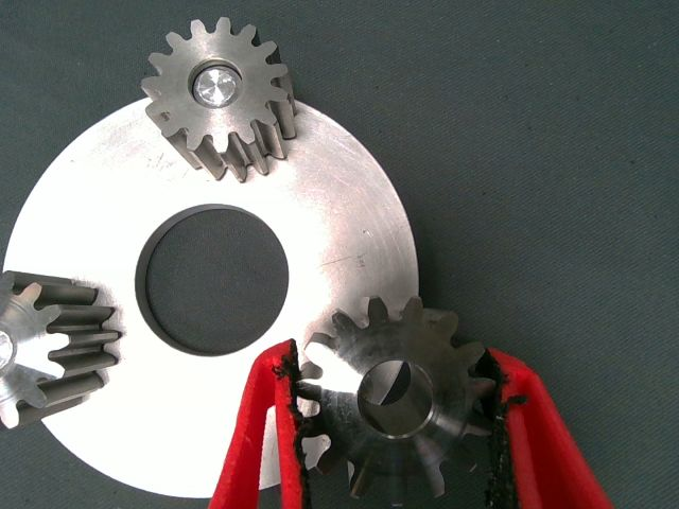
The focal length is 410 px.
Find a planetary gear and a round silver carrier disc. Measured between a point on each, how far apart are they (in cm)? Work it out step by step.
Planetary gear: at (223, 106), depth ~ 11.5 cm
Round silver carrier disc: at (163, 414), depth ~ 12.9 cm
Offset across the image ~ 9.4 cm
Depth offset = 12.9 - 11.5 = 1.4 cm
Distance = sqrt(offset across the image**2 + depth offset**2) = sqrt(9.4**2 + 1.4**2) = 9.5 cm
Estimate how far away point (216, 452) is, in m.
0.128
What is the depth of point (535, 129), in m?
0.154
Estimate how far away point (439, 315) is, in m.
0.089
